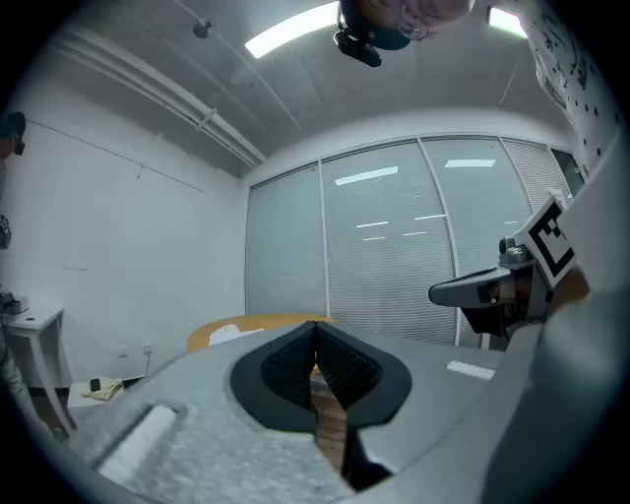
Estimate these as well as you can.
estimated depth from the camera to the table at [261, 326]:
1.0 m
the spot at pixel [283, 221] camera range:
1.7 m
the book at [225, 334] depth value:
0.7 m
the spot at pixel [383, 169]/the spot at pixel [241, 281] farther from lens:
the spot at pixel [241, 281]
